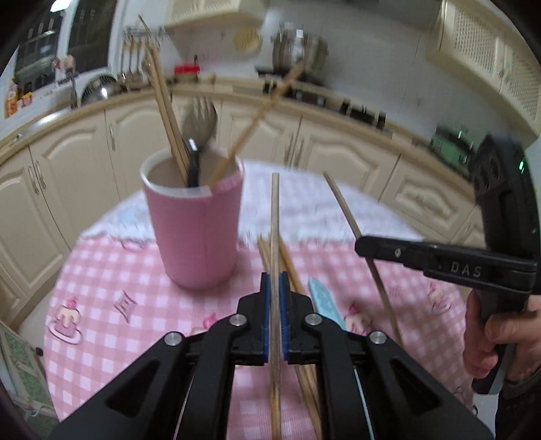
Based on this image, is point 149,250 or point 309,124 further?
point 309,124

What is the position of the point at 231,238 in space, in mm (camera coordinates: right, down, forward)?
(-35, 10, 174)

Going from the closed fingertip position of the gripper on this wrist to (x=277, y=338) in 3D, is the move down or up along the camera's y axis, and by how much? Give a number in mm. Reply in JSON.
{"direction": "down", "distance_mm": 28}

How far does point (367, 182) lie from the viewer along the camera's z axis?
0.750 meters

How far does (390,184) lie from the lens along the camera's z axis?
70.6 centimetres

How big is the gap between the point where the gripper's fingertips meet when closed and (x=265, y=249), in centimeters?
10.7

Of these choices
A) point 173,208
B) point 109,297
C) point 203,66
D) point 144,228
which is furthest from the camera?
point 203,66

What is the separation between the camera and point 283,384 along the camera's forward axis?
132 mm

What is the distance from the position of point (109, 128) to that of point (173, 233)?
3.371 feet

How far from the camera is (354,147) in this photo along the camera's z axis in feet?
2.303

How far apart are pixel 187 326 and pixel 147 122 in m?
1.162

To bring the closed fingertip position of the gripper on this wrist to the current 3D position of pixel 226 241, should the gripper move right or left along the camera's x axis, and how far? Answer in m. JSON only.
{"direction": "left", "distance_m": 0.037}

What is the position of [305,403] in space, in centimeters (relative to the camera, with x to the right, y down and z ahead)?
(2.6, 14.1, 11.9)

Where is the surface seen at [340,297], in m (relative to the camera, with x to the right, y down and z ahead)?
(0.073, 0.076, 0.207)

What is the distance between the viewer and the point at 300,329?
0.245ft

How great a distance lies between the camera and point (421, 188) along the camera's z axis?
25.38 inches

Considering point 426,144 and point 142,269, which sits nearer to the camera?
point 142,269

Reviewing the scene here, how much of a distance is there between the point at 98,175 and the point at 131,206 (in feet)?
2.878

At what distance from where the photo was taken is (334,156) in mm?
760

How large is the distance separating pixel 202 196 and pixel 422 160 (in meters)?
0.787

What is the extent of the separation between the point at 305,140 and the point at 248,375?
80.6cm

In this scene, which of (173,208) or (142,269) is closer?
(173,208)

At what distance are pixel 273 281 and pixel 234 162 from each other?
100 mm

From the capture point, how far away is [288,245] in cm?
25.2

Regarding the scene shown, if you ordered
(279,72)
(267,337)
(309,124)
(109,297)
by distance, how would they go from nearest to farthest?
(267,337)
(109,297)
(309,124)
(279,72)

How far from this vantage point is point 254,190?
32.5 centimetres

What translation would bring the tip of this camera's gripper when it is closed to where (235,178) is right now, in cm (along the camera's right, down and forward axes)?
(-2.5, -6.7, 0.7)
